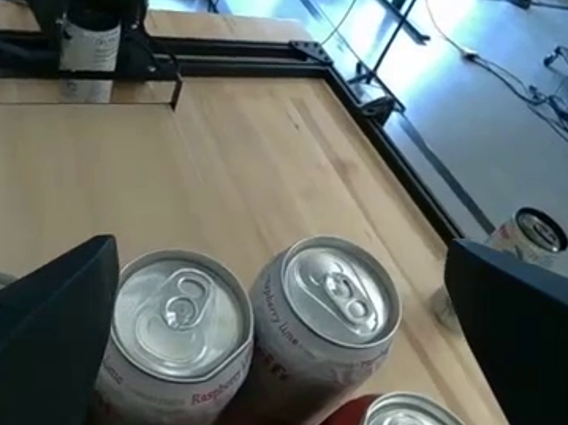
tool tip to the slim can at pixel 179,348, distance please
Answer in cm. 8.9
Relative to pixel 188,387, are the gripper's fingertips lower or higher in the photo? higher
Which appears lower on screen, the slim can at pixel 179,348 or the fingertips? the slim can at pixel 179,348
